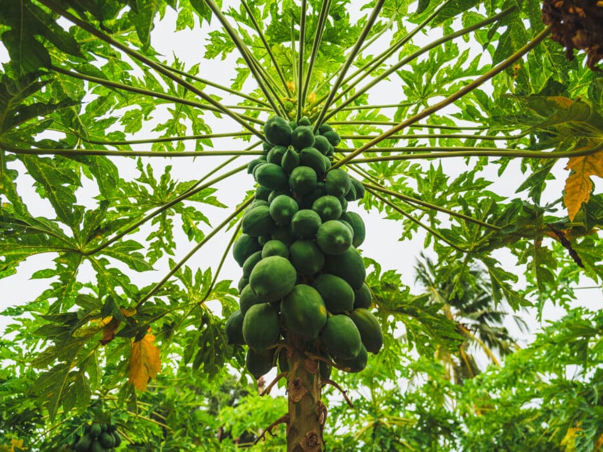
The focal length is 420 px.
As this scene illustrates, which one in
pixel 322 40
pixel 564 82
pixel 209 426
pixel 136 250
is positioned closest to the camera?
pixel 564 82

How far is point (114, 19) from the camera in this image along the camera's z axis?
253cm

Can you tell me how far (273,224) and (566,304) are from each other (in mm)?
3558

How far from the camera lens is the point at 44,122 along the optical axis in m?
1.97

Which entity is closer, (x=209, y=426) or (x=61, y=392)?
(x=61, y=392)

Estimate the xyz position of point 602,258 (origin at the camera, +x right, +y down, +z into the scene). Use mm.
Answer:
(1683, 182, 2346)

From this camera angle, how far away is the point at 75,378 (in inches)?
87.9

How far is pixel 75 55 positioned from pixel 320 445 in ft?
5.12

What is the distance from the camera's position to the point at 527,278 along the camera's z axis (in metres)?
4.49

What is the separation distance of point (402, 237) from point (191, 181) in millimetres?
1664

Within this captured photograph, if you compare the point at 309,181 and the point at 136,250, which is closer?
the point at 309,181

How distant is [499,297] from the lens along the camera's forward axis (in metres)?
2.49

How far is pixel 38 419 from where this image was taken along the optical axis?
128 inches

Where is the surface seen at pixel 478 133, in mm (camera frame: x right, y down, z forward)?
(1208, -631, 2869)

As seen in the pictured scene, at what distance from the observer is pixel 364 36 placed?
1.64m

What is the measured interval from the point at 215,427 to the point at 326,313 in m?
3.27

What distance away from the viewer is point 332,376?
4315mm

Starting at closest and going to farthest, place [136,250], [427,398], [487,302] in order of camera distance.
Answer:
[136,250] → [427,398] → [487,302]

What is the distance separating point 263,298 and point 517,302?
1.77 m

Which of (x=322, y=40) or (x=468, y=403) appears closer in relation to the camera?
(x=322, y=40)

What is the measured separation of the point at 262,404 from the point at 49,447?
7.34ft

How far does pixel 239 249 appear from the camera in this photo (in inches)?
70.4

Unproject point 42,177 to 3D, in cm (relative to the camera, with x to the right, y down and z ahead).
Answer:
(-124, -23, 207)
